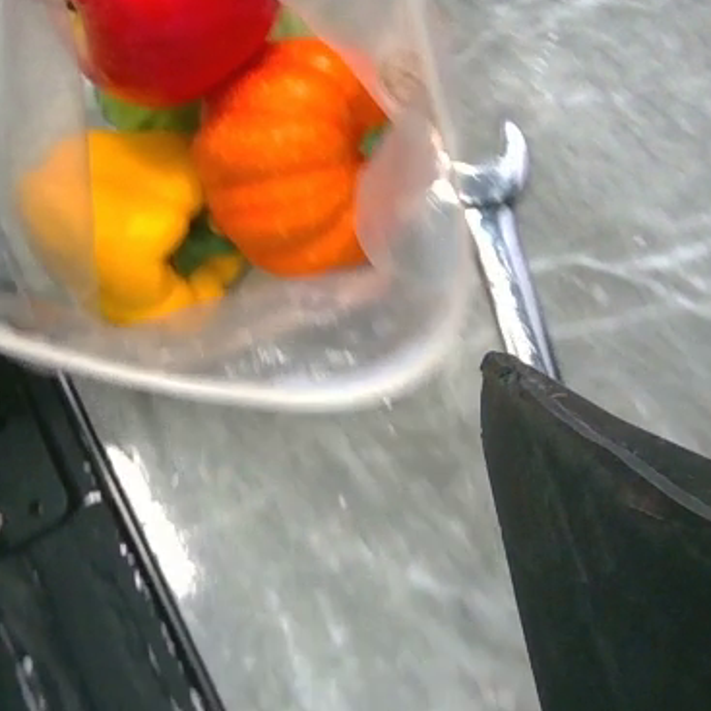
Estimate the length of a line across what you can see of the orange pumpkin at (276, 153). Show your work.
Real size ≈ 5.4 cm
Endpoints: (195, 141), (359, 166)
Apparent size = sqrt((359 - 195)^2 + (166 - 141)^2) = 166 px
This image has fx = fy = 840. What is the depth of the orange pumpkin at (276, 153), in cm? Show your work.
Distance = focal length * real size / apparent size = 840 * 5.4 / 166 = 27.3 cm
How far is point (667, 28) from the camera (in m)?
0.373
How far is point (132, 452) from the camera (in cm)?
36.6
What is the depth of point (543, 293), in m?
0.353
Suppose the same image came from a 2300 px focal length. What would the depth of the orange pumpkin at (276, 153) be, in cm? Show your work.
Distance = focal length * real size / apparent size = 2300 * 5.4 / 166 = 74.8 cm
